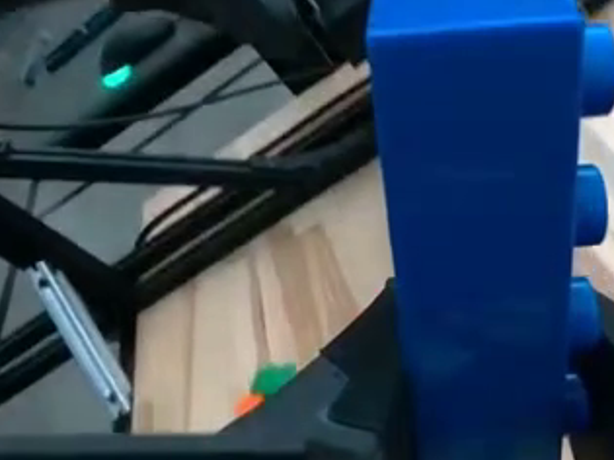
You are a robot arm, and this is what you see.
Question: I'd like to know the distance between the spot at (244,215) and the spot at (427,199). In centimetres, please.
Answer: Approximately 57.6 cm.

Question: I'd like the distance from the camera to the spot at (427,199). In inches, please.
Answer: Maybe 2.7 in.

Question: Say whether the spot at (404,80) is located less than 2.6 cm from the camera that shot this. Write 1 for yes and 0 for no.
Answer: 0

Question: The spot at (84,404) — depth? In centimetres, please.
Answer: Close to 64.7 cm.

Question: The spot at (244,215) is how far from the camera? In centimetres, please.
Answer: Its depth is about 64.1 cm.

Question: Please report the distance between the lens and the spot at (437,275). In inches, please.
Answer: The camera is 2.9 in from the spot at (437,275).

